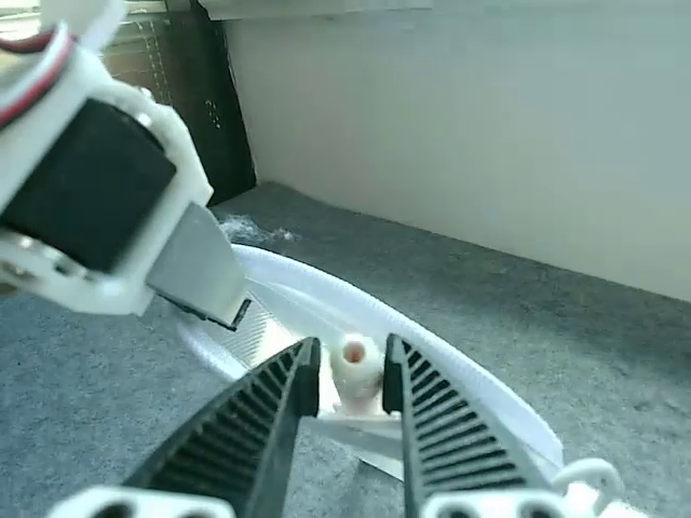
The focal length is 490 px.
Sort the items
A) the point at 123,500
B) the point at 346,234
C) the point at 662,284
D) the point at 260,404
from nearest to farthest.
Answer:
the point at 123,500
the point at 260,404
the point at 662,284
the point at 346,234

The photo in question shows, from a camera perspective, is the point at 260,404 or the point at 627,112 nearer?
the point at 260,404

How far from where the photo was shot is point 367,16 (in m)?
0.527

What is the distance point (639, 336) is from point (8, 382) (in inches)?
20.32

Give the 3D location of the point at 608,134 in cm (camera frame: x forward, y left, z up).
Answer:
(41.7, -21.3, 10.7)

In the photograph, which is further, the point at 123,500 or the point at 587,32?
the point at 587,32

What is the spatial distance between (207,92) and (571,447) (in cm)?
65.9

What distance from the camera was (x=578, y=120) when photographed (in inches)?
16.85

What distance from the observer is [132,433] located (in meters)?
0.345

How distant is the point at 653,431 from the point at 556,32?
31.5cm

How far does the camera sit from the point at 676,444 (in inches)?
11.89

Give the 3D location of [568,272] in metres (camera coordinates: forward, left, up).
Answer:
(0.464, -0.200, -0.012)

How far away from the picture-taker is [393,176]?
2.010ft

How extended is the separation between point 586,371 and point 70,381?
40.3 cm

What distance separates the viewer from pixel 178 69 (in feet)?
2.239

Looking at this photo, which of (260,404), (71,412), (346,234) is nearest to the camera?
(260,404)

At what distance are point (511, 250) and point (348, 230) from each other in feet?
0.615

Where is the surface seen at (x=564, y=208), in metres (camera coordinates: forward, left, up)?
(0.476, -0.201, 0.050)

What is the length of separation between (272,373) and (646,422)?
11.91 inches

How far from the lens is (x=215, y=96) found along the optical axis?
0.734 meters

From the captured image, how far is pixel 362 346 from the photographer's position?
128 millimetres

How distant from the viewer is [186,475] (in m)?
0.083

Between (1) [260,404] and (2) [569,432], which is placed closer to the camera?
(1) [260,404]
